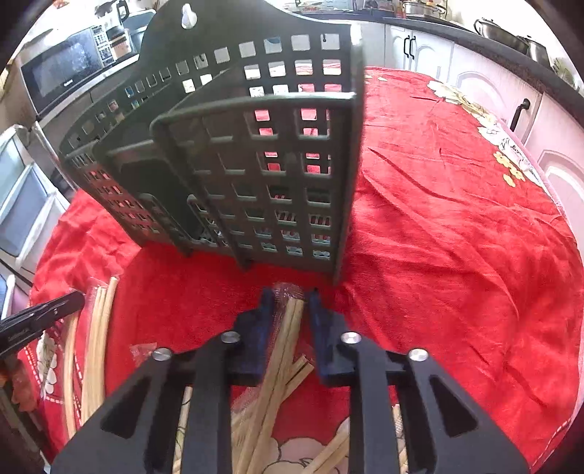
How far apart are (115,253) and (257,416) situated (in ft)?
0.61

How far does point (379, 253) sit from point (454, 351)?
0.08m

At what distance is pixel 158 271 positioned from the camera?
152 millimetres

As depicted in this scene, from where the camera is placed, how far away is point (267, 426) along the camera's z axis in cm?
9.0

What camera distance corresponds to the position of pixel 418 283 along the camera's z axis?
0.12 metres

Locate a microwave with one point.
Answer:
[65, 73]

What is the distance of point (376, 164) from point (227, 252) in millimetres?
138

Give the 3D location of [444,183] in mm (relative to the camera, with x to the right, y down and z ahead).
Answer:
(129, -47, 150)

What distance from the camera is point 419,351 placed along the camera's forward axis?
6.9 centimetres

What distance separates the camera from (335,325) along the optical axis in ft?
0.31

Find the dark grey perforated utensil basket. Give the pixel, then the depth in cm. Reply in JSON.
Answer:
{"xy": [255, 164], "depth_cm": 7.6}

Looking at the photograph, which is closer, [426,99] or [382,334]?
[382,334]

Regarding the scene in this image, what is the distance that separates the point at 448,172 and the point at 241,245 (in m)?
0.18

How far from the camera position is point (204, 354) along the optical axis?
0.229ft

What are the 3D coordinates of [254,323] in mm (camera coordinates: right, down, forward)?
(-16, 37, 94)

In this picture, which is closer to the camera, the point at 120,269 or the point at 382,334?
the point at 382,334

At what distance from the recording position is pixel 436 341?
99 mm

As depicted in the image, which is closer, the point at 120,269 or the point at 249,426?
the point at 249,426

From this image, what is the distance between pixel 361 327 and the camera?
0.12 meters
